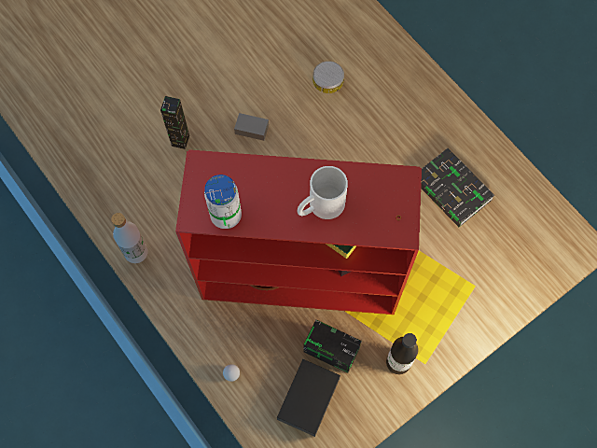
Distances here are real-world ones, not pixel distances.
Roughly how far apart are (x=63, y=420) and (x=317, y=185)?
163.8cm

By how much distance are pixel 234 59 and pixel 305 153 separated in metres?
0.346

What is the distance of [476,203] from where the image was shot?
7.261 ft

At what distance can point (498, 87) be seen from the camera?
336.7 cm

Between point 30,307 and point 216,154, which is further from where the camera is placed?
point 30,307

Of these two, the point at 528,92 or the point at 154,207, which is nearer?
the point at 154,207

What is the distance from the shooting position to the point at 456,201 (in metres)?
2.216

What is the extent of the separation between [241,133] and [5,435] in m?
1.388

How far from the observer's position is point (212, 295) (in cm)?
215.2

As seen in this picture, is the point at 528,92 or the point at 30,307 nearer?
the point at 30,307

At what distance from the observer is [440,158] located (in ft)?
7.412

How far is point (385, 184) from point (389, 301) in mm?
492

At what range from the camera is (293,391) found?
6.670 ft

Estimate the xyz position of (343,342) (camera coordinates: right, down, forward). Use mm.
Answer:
(106, 275, 2035)

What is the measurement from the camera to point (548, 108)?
131.23 inches

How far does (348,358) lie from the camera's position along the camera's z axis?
2.021 m

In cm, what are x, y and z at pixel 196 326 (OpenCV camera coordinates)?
(-25.0, 25.0, 213.2)
